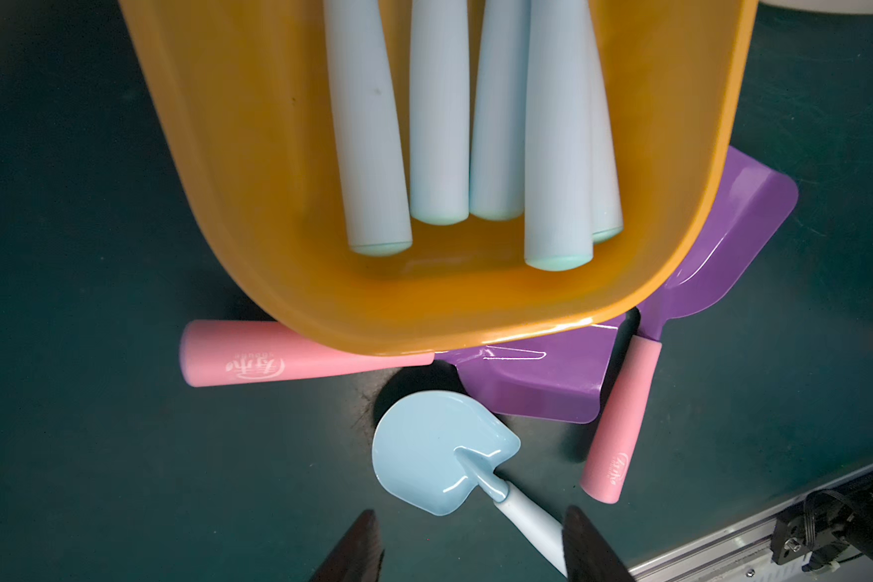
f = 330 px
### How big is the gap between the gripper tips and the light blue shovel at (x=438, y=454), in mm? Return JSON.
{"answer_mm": 108}

